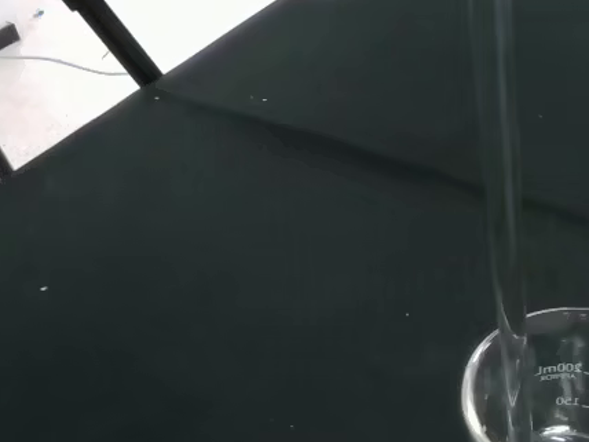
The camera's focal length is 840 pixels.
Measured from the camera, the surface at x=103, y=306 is 44.1 cm away.
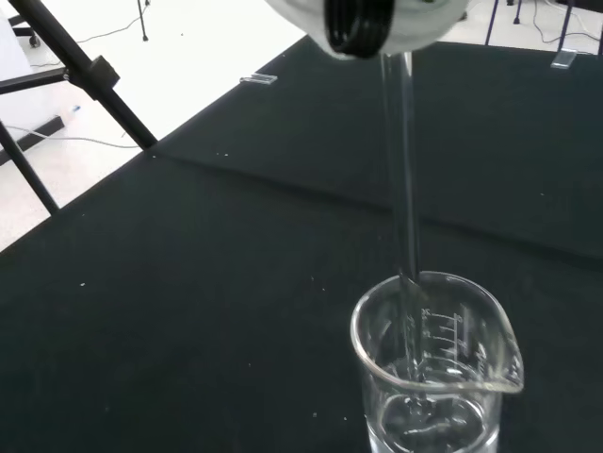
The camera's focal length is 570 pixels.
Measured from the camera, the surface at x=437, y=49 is 71.1 cm away.
